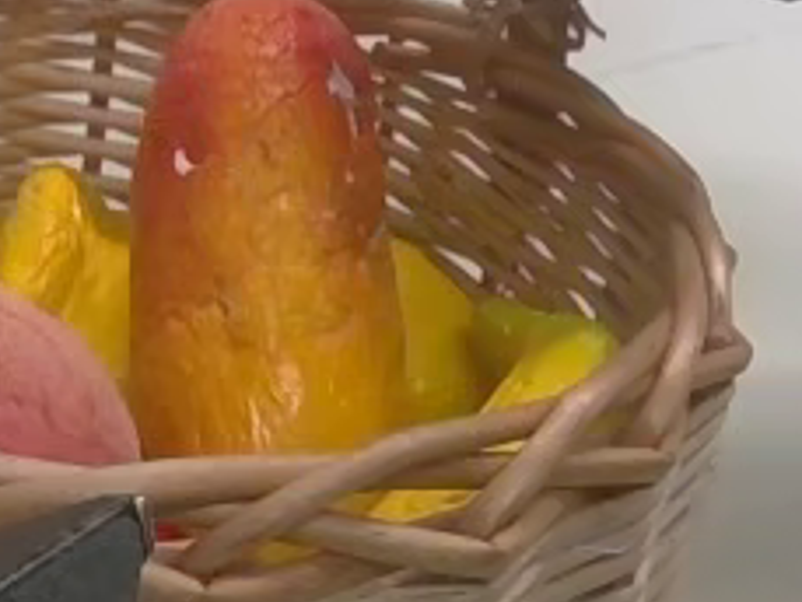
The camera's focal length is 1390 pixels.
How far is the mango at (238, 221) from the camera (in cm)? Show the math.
Actual size: about 4.1 cm
Edges: (134, 224), (383, 218)
Size in pixels = sqrt((383 - 134)^2 + (224 - 218)^2) = 249 px
Distance from the camera = focal length * actual size / size in pixels = 1390 * 4.1 / 249 = 22.9 cm
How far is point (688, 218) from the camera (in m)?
0.209
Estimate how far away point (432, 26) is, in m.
0.266
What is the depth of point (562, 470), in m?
0.155
